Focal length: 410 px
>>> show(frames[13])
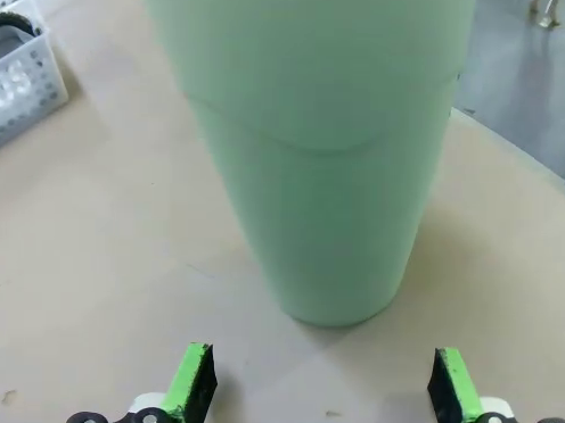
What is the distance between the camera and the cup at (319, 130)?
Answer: roughly 8 centimeters
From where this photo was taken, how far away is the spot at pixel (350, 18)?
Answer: roughly 6 centimeters
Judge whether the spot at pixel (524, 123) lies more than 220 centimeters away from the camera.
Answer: no
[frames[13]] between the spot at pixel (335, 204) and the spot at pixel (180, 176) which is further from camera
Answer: the spot at pixel (180, 176)
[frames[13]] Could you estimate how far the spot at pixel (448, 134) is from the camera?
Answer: roughly 25 centimeters
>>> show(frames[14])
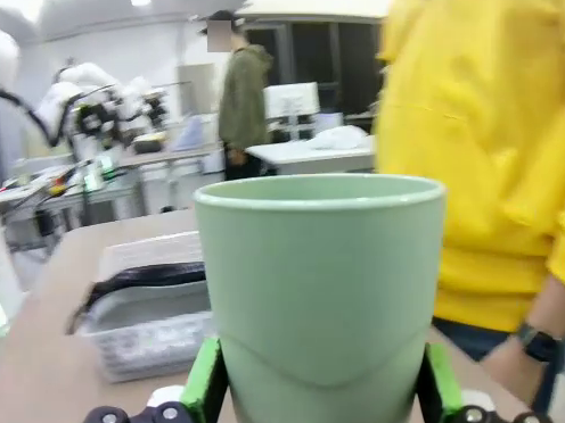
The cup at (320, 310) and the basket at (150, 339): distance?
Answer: roughly 37 centimeters
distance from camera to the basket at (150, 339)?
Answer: roughly 41 centimeters
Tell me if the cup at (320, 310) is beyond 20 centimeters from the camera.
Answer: no
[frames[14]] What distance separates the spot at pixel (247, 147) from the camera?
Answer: roughly 231 centimeters
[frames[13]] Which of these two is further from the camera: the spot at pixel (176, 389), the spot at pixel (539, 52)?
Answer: the spot at pixel (539, 52)
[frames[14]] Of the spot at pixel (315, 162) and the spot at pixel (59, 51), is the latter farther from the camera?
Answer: yes
